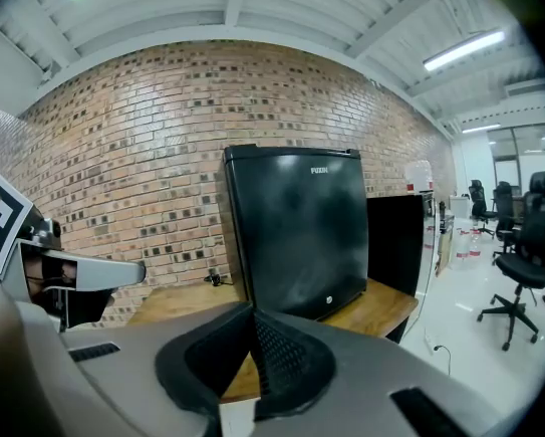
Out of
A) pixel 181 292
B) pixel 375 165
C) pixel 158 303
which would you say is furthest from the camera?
pixel 375 165

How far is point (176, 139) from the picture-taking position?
71.5 centimetres

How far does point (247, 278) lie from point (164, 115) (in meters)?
1.025

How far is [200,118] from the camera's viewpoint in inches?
29.80

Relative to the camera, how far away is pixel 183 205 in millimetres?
753

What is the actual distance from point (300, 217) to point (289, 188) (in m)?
0.070

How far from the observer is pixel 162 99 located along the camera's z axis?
0.656m

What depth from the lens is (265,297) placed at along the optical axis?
1.064 ft

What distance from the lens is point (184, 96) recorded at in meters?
0.707

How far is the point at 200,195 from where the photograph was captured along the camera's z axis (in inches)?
30.96

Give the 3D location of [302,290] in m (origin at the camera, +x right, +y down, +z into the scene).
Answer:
(0.078, 0.178, 0.358)

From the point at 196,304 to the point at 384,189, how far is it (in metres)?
1.811

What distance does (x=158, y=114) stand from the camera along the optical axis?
65.8 cm

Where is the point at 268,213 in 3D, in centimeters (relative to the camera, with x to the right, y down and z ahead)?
(-0.8, -1.1, 31.7)

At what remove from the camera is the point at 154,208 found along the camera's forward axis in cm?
69.2

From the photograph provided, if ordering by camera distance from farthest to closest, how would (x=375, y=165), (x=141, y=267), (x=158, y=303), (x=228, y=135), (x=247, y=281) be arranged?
(x=375, y=165)
(x=228, y=135)
(x=158, y=303)
(x=247, y=281)
(x=141, y=267)

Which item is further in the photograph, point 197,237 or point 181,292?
point 197,237

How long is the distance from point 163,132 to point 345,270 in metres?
1.101

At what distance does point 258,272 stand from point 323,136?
3.760 feet

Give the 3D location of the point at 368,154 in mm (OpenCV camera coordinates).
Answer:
(911, -595, 1284)

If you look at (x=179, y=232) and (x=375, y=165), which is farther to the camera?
(x=375, y=165)

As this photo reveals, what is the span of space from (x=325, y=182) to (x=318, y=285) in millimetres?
263

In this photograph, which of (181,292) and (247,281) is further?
(181,292)
